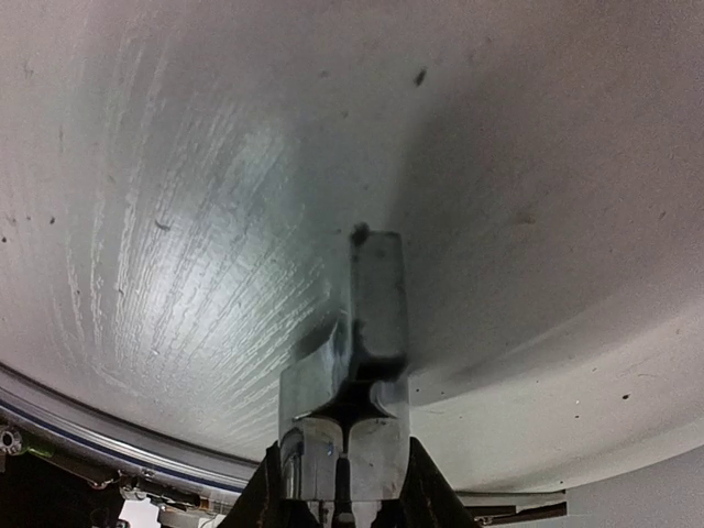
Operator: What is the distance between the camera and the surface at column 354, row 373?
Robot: Its depth is about 6.7 centimeters.
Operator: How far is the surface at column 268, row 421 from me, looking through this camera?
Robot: I'd estimate 12.7 centimeters.
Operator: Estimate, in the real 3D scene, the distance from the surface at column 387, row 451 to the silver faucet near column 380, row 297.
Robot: It comes to 3.5 centimeters.
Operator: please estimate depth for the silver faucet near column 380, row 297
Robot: Close to 5.8 centimeters.
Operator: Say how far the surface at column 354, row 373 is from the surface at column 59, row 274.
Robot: My estimate is 6.6 centimeters.
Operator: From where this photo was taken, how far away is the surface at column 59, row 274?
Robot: About 6.6 centimeters from the camera.
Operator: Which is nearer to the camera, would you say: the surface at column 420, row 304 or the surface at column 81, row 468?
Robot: The surface at column 420, row 304 is closest.
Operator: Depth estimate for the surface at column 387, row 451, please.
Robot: The camera is 7.0 centimeters from the surface at column 387, row 451.
